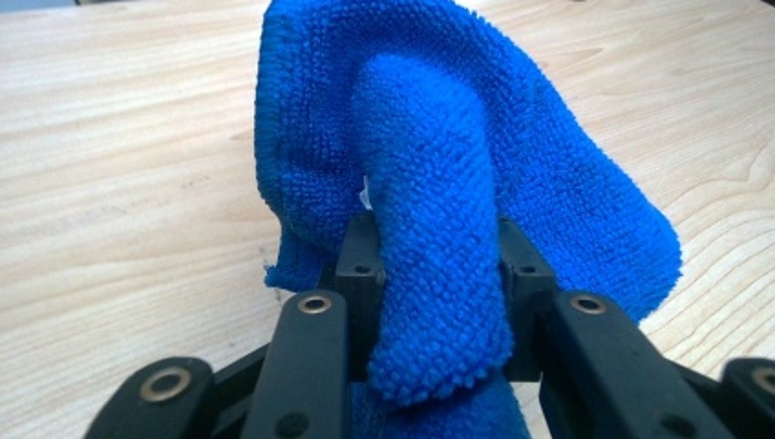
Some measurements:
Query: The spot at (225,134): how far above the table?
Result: It's 0 millimeters up.
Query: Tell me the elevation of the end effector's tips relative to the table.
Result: The tips are 73 millimeters up.
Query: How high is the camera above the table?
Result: It's 166 millimeters up.
